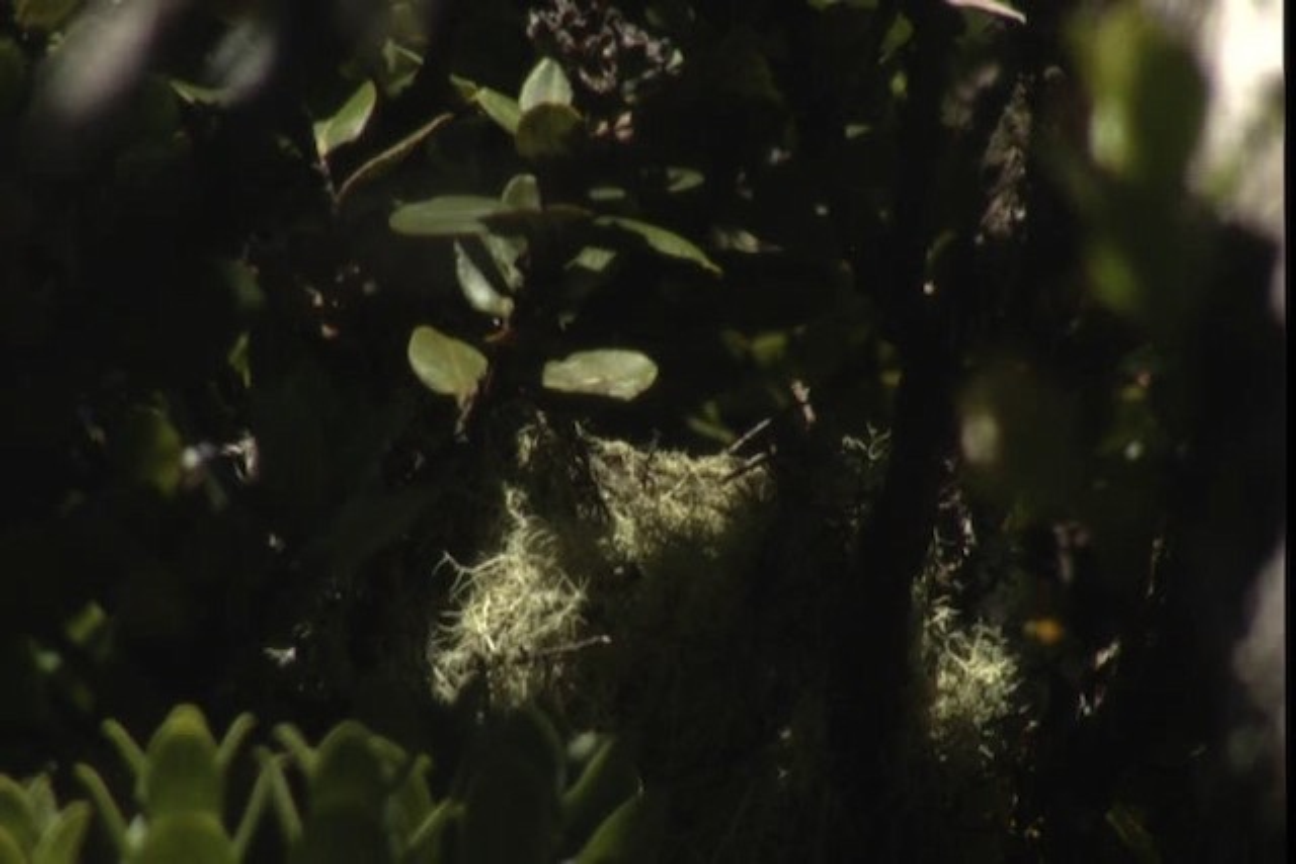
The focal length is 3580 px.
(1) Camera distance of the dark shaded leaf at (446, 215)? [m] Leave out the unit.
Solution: 1.137
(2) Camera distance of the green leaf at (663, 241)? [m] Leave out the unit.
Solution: 1.152
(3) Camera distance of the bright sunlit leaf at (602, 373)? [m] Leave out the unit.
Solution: 1.163
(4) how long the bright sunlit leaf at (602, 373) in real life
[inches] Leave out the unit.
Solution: 1.4
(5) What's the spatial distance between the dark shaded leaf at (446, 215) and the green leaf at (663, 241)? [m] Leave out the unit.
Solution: 0.071
